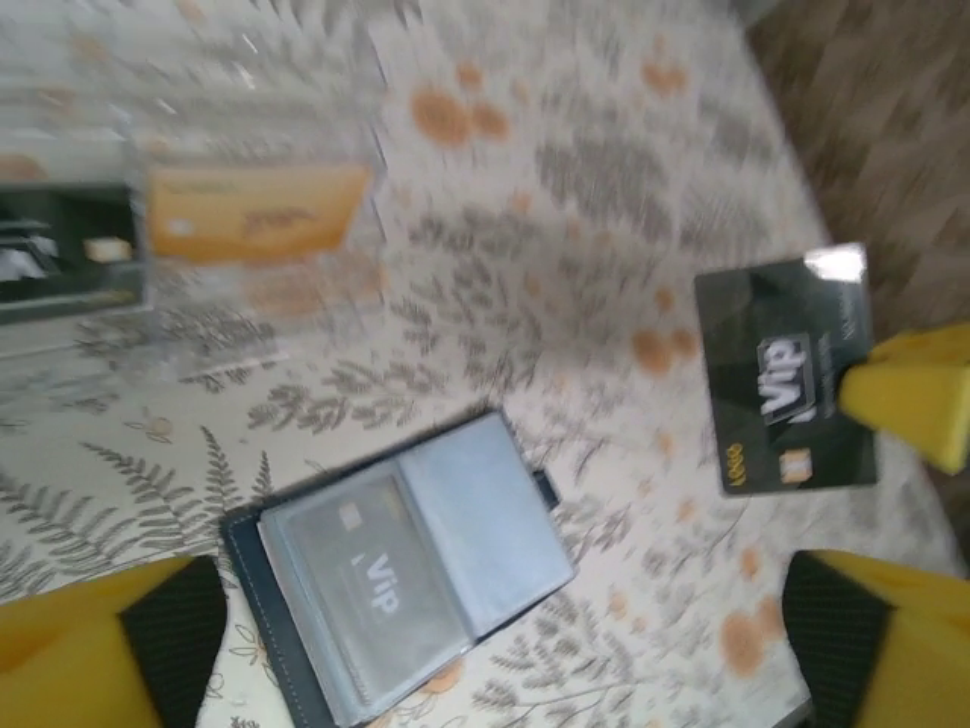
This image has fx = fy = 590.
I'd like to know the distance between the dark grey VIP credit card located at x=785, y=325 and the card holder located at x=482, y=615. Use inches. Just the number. 7.4
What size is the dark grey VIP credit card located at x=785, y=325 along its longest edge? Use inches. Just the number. 3.2
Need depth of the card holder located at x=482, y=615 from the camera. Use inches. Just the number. 11.2
